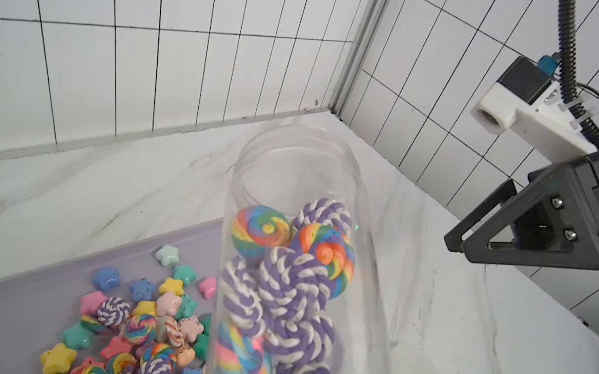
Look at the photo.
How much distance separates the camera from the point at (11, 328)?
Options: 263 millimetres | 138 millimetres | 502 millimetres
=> 263 millimetres
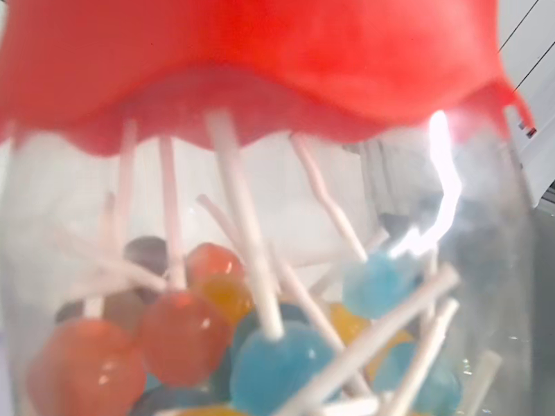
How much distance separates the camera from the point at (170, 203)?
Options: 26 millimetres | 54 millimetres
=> 54 millimetres
